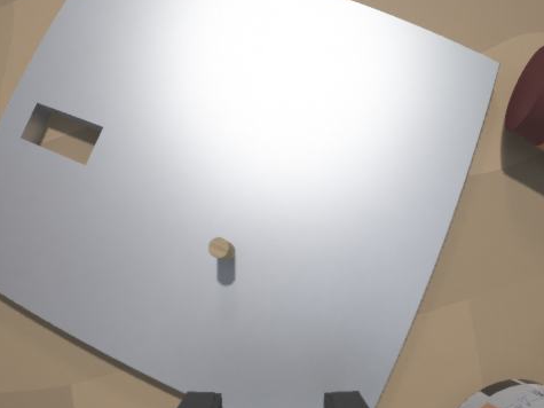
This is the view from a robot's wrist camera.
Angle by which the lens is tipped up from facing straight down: 11°
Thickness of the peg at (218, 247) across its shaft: 0.8 cm
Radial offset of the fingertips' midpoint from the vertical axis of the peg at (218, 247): 5.6 cm
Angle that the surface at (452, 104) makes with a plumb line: 90°
